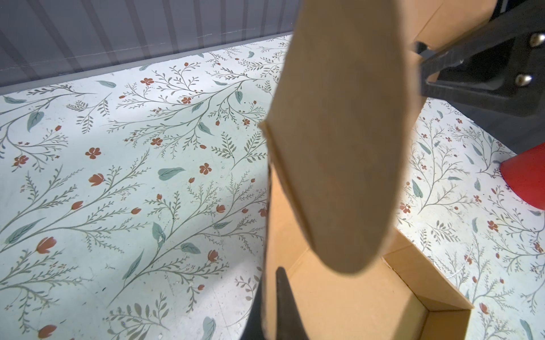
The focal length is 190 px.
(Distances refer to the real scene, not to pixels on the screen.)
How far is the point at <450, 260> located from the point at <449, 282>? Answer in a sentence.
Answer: Between the point at <450, 260> and the point at <449, 282>, the distance is 9.6 cm.
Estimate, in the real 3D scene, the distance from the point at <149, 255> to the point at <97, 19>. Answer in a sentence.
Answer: As the crow flies, the point at <149, 255> to the point at <97, 19> is 35.6 cm.
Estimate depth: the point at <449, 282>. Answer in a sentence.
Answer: The picture puts the point at <449, 282> at a depth of 20.8 cm.
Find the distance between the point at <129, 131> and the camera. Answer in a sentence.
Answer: The picture puts the point at <129, 131> at a depth of 27.7 cm.
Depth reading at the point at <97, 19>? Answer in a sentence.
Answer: The distance between the lens and the point at <97, 19> is 30.4 cm.
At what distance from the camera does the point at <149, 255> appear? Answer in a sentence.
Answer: From the look of it, the point at <149, 255> is 20.8 cm from the camera.
